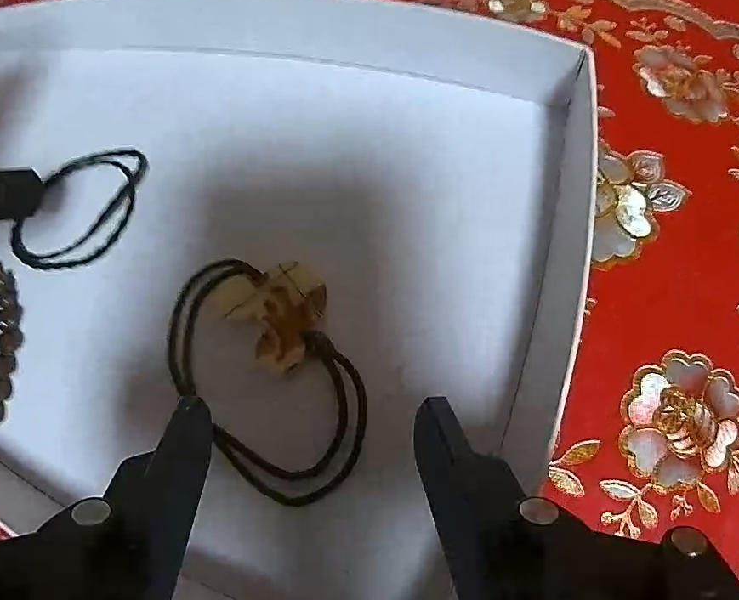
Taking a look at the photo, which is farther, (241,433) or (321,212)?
(321,212)

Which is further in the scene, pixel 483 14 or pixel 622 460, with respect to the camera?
pixel 483 14

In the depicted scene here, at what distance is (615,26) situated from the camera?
0.206 metres

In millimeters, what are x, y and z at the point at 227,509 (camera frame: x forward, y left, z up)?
(146, 41, -64)

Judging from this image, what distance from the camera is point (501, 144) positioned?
183 millimetres

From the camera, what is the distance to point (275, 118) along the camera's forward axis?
0.195 meters

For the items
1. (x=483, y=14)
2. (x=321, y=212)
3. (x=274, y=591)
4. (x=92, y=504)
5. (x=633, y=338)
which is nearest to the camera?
(x=92, y=504)

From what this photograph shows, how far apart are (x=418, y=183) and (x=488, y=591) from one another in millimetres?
137

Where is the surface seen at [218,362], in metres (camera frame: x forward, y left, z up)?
(0.161, 0.048, -0.020)

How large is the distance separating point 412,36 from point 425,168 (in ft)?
0.173

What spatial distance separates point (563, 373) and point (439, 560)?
0.065 metres

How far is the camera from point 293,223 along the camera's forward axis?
17.7 cm

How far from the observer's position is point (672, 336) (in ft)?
0.511

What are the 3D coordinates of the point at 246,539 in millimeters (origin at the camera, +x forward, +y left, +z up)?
(143, 35, -72)

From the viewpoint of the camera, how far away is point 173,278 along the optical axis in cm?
17.3

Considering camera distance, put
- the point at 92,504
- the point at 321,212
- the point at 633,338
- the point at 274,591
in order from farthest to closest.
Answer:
the point at 321,212, the point at 633,338, the point at 274,591, the point at 92,504

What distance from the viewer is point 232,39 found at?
205 mm

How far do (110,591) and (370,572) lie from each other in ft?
0.293

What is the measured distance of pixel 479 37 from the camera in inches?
6.75

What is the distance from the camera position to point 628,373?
0.153 meters

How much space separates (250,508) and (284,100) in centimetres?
15.3

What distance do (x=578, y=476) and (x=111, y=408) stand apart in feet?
0.496

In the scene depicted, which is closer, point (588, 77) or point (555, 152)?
point (588, 77)
